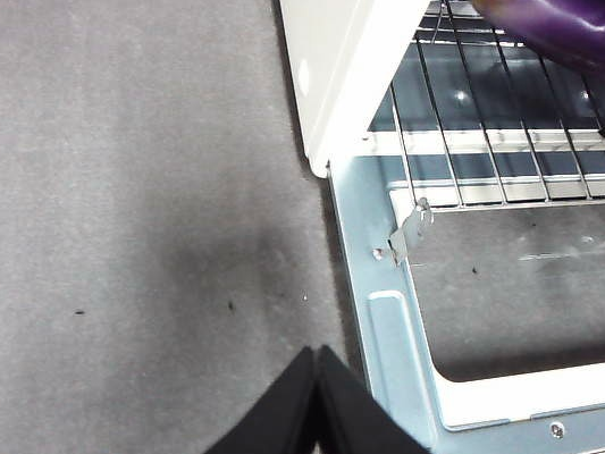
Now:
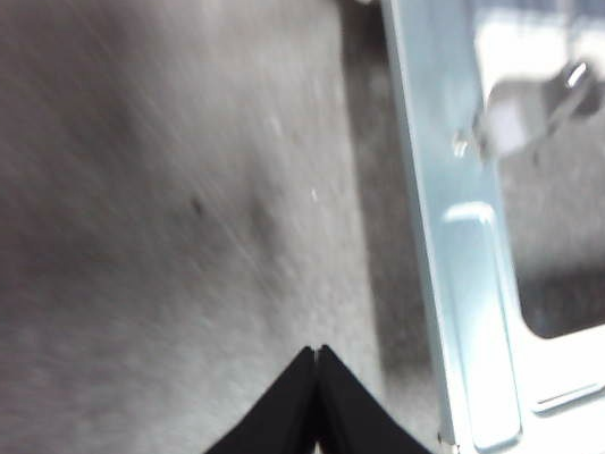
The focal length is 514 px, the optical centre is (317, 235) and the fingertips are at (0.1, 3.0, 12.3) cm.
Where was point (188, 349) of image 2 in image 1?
[222, 394]
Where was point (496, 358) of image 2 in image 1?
[412, 389]
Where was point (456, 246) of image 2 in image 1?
[379, 314]
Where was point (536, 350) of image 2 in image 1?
[447, 388]
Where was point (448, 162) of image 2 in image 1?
[371, 265]
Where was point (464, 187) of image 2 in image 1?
[383, 280]
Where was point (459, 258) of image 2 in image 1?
[380, 321]
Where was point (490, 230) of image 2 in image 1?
[403, 306]
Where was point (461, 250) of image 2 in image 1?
[382, 317]
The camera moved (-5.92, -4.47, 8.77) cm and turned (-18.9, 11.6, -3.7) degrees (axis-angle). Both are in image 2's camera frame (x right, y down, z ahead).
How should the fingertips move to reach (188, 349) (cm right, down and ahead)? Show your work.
In image 1: (222, 394)
Lens distortion: small
Corrected for the turn = (222, 394) rotated by (18.9, -11.6, 3.7) degrees = (110, 213)
Parallax in y = 213 - 349 = -136 px
Pixels from centre = 213 - 235 = -22 px
Depth = (focal length * move down - pixels from centre * move ahead) / parallax = (514 * (-4.47) - (-22) * 8.77) / (-136) = (-2297.58 - (-192.94)) / (-136) = -2104.64 / (-136) = 15.5 cm
Right of the camera = (x - centre x) * depth / focal length = (188 - 317) * 15.5 / 514 = -3.9 cm
Down from the camera = (y - centre y) * depth / focal length = (349 - 235) * 15.5 / 514 = 3.4 cm
From the fingertips = (right, down, depth) - fingertips = (-3.9, 3.4, 15.5) - (0.1, 3.0, 12.3) = (-4.0, 0.4, 3.2) cm
Between the fingers? no
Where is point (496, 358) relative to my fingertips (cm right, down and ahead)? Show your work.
In image 1: (412, 389)
Lens distortion: small
Corrected for the turn = (412, 389) rotated by (18.9, -11.6, 3.7) degrees = (300, 216)
Parallax in x = 300 - 496 = -196 px
Pixels from centre = 300 - 317 = -17 px
Depth = (focal length * move right - pixels from centre * move ahead) / parallax = (514 * (-5.92) - (-17) * 8.77) / (-196) = (-3042.88 - (-149.09)) / (-196) = -2893.79 / (-196) = 14.8 cm
Right of the camera = (x - centre x) * depth / focal length = (496 - 317) * 14.8 / 514 = 5.2 cm
Down from the camera = (y - centre y) * depth / focal length = (358 - 235) * 14.8 / 514 = 3.5 cm
From the fingertips = (right, down, depth) - fingertips = (5.2, 3.5, 14.8) - (0.1, 3.0, 12.3) = (5.1, 0.5, 2.5) cm
Between the fingers? no
